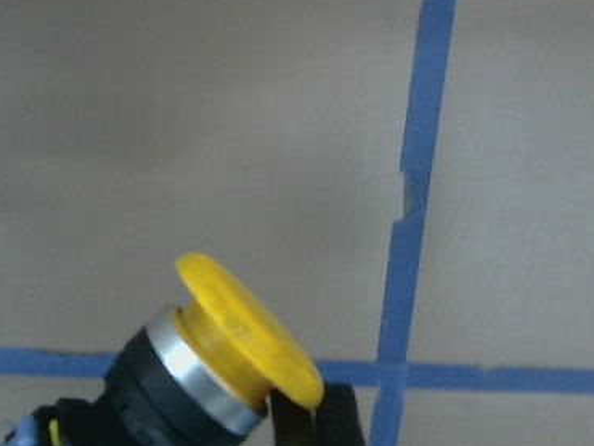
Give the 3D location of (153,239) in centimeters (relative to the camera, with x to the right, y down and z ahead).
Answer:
(-4.4, 0.5, 22.6)

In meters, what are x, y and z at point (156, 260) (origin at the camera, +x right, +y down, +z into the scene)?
(-0.043, 0.012, 0.229)

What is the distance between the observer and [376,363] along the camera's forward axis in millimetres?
249

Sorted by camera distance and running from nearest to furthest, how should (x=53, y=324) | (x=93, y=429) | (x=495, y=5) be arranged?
(x=93, y=429), (x=495, y=5), (x=53, y=324)

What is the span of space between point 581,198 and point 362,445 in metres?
0.133

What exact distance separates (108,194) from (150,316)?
4.2 centimetres

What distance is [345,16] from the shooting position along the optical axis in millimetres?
207

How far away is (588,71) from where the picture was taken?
220mm

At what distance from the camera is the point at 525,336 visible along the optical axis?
25.1 cm

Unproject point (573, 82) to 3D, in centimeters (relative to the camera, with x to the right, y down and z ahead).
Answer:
(8.1, -4.1, 22.1)

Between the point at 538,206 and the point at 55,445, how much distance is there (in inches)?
6.29

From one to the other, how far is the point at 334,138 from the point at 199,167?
4.1cm

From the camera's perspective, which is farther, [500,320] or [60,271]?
[500,320]

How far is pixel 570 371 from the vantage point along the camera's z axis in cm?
25.7

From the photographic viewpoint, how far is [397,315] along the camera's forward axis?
243 millimetres

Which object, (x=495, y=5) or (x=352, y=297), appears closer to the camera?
(x=495, y=5)

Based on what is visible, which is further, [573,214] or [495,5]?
[573,214]

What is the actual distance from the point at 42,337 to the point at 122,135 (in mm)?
71

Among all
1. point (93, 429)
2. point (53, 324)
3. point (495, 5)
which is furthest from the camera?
point (53, 324)

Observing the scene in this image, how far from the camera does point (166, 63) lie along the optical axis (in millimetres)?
207

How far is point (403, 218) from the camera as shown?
23.1cm

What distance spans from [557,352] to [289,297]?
0.299 ft

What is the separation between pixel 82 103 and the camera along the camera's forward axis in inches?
8.22
